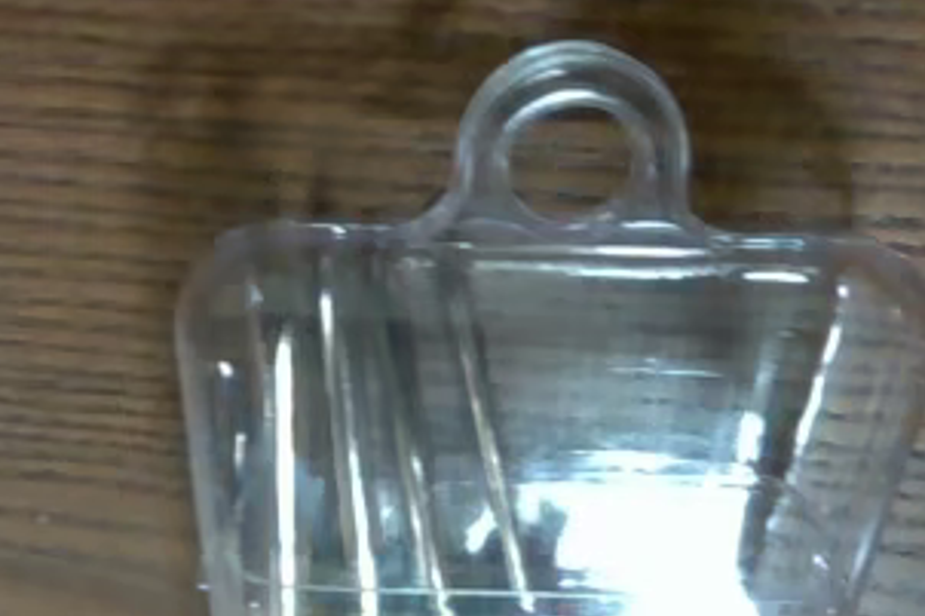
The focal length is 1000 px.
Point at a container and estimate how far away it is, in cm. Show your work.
Position in the image: (549, 421)
Endpoints: (198, 508), (887, 503)
Size in pixels = √((887 − 198)² + (508 − 503)²) = 689 px
True size ≈ 8.6 cm
Distance = focal length × true size / size in pixels = 1000 × 8.6 / 689 = 12.5 cm
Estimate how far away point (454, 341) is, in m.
0.11
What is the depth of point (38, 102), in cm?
9.9
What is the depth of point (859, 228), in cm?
10.5
